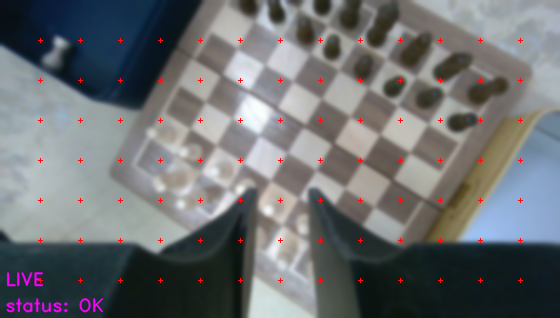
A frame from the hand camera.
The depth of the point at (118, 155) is 0.282 metres.
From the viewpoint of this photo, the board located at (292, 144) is 0.263 metres away.
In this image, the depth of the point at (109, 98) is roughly 0.254 metres.
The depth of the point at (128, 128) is 0.307 metres.
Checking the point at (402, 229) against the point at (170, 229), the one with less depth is the point at (402, 229).
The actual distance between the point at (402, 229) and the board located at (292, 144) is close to 0.124 metres.
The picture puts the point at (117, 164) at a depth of 0.282 metres.
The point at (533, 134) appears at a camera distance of 0.260 metres.
